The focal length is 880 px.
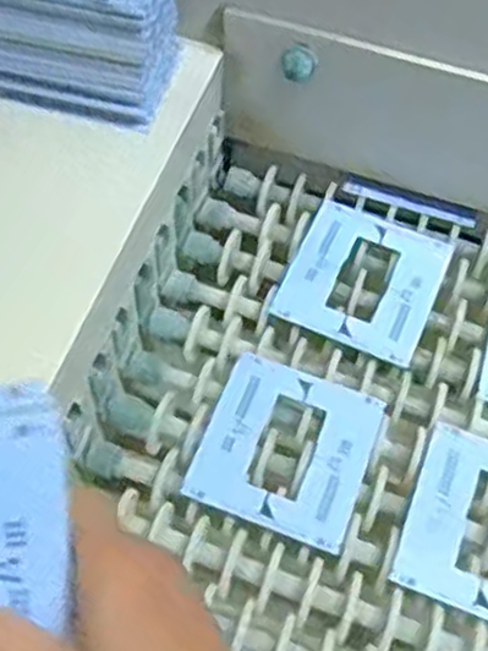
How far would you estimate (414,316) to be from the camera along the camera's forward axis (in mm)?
612

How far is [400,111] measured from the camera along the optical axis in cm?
63.6

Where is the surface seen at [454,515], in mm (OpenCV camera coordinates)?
(127, 115, 541)

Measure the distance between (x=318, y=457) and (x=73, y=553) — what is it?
0.260 m

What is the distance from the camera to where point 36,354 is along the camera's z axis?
595 millimetres

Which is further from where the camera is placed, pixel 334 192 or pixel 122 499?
pixel 334 192

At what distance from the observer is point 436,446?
1.847 feet

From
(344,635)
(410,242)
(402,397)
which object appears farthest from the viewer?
(410,242)

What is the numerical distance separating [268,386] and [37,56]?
0.254 meters

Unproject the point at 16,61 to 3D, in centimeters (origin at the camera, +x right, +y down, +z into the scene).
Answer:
(-14.0, -16.3, 53.1)

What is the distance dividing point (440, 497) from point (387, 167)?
251mm

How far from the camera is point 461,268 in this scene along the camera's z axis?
2.115 ft

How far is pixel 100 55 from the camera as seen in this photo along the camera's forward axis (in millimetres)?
522

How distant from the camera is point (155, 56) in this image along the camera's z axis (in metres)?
0.542

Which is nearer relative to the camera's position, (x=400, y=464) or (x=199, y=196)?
(x=400, y=464)

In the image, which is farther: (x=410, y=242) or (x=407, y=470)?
(x=410, y=242)

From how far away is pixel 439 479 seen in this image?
1.813 ft

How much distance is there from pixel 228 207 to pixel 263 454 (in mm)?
216

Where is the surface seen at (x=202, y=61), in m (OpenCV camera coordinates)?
(-0.029, -0.180, 0.593)

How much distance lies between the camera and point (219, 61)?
23.54 inches

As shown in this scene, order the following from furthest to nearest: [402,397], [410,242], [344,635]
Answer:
[410,242] → [402,397] → [344,635]

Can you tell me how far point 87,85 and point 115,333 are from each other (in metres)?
0.157

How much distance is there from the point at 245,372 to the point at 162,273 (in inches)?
3.77
